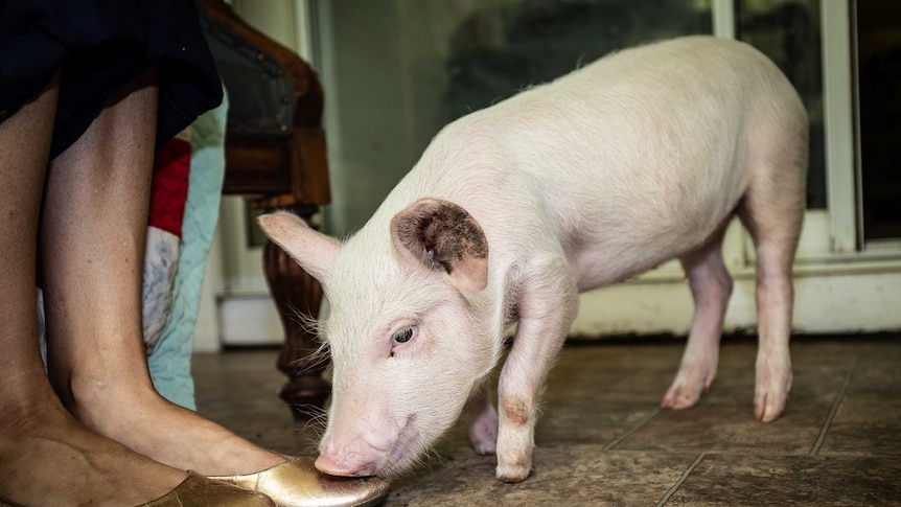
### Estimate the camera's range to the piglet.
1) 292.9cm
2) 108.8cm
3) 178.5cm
2

